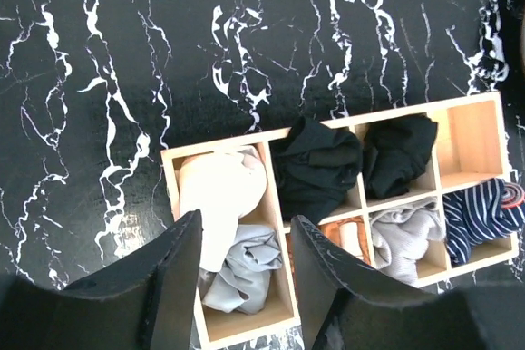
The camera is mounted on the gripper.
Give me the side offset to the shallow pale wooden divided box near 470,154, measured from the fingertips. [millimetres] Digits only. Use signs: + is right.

+218

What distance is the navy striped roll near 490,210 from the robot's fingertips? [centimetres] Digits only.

26.8

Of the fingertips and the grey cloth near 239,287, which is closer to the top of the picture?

the fingertips

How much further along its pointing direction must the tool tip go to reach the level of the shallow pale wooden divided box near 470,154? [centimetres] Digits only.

16.1

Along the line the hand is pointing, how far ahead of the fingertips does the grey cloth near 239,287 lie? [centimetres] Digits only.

3.1

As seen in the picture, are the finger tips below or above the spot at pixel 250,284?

above

